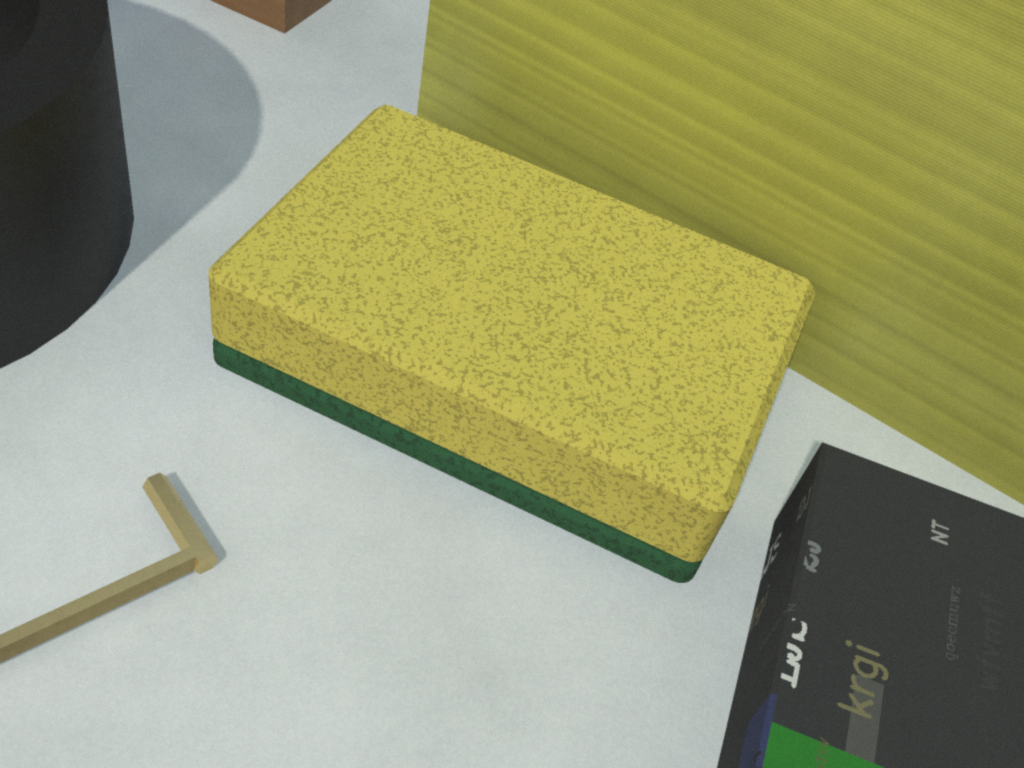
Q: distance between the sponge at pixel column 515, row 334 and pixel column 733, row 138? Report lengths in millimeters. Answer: Roughly 60 millimeters in a straight line.
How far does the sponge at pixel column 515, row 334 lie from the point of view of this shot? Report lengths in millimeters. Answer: Maybe 191 millimeters.
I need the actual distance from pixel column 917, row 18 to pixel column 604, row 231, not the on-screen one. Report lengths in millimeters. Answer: roughly 67 millimeters
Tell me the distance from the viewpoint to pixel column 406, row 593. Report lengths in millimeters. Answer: That's 183 millimeters.
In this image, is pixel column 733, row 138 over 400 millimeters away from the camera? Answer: Nope.
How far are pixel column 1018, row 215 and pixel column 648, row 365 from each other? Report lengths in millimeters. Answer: About 68 millimeters apart.
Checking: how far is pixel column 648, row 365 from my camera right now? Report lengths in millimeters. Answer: It's 192 millimeters away.
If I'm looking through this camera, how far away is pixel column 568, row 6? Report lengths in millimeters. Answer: It's 214 millimeters away.
